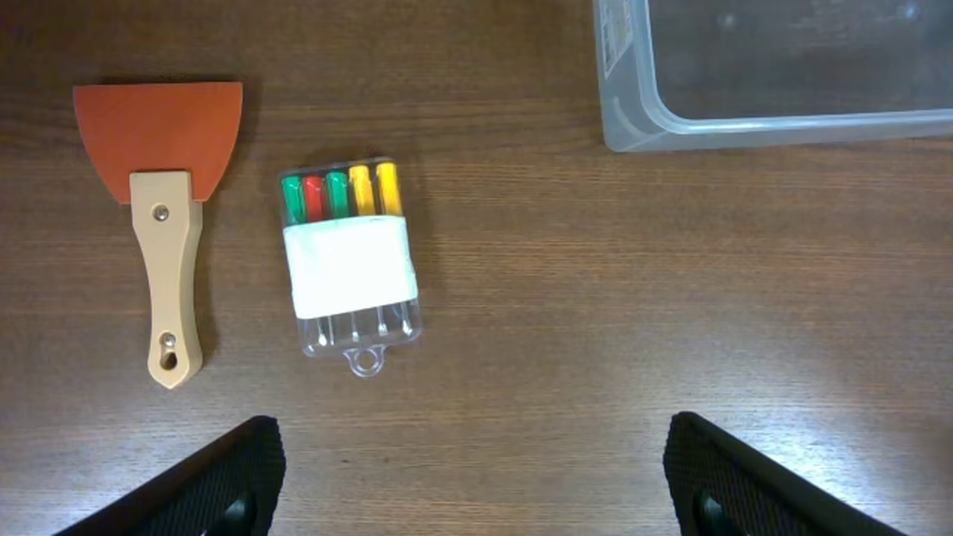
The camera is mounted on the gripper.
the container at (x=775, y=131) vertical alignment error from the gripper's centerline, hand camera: Up: 0.03 m
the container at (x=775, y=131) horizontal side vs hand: Right
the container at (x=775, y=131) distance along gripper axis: 0.17 m
